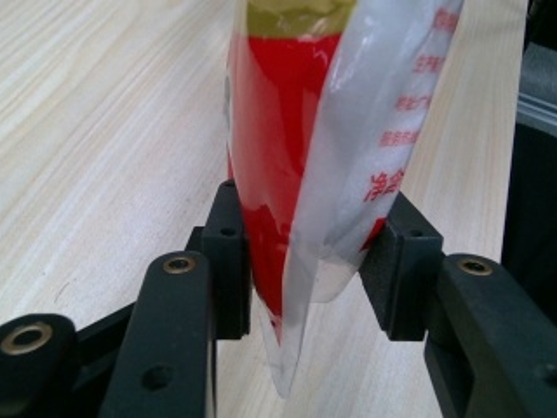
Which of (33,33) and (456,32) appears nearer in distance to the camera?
(33,33)

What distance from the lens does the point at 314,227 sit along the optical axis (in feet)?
0.25

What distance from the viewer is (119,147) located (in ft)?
0.66

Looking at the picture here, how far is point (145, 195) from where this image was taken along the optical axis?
0.615 ft

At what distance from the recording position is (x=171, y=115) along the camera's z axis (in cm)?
21.4

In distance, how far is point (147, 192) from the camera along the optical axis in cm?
18.8

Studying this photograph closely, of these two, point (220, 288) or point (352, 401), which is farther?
point (352, 401)

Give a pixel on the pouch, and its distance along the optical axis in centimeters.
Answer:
(321, 131), 6.9 centimeters

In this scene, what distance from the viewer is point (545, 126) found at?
1112mm

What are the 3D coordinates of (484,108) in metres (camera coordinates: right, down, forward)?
(0.133, -0.064, 0.241)

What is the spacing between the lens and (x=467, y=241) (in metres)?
0.19

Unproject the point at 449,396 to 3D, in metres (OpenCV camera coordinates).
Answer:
(0.031, 0.034, 0.067)

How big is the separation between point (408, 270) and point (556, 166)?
1.054 ft

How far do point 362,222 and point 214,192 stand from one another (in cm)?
12.0

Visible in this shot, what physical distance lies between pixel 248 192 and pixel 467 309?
49 millimetres

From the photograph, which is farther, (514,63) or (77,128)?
(514,63)

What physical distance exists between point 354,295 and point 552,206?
0.23 meters

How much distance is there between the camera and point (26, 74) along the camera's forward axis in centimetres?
22.0
